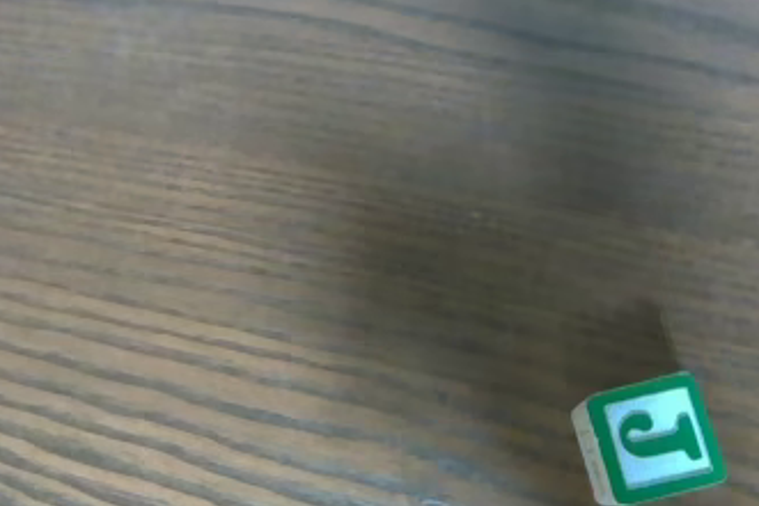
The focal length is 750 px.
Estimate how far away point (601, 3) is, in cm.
25.8
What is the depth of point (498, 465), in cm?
22.8
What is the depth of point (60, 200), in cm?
26.8
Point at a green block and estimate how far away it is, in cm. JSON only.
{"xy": [643, 422], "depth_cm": 19.7}
